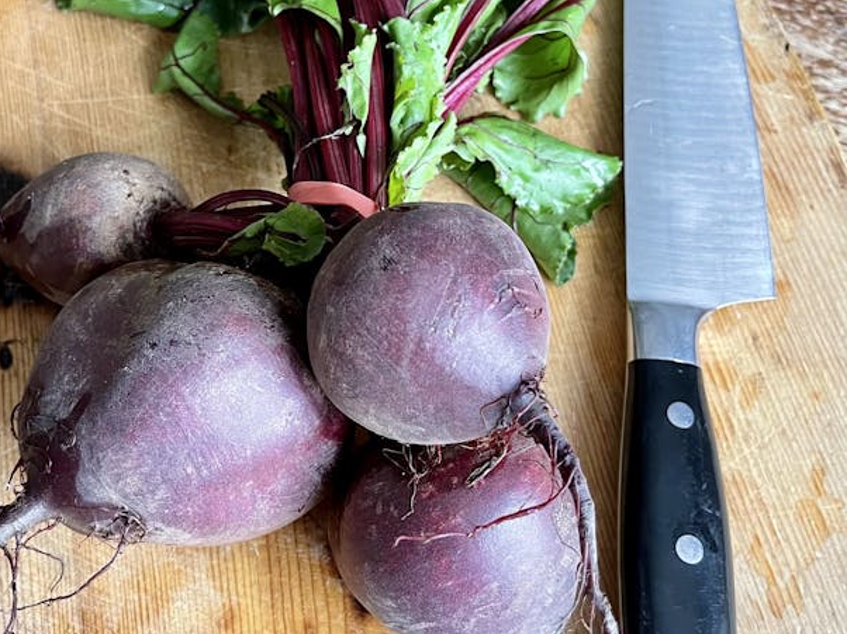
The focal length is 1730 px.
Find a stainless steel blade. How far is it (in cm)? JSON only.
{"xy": [687, 101], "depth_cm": 64.2}
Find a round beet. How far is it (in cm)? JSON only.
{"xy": [427, 321], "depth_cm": 52.4}
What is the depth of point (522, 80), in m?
0.654
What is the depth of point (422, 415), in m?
0.523
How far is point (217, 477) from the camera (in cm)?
53.3
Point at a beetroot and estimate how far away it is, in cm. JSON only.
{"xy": [61, 222], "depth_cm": 58.7}
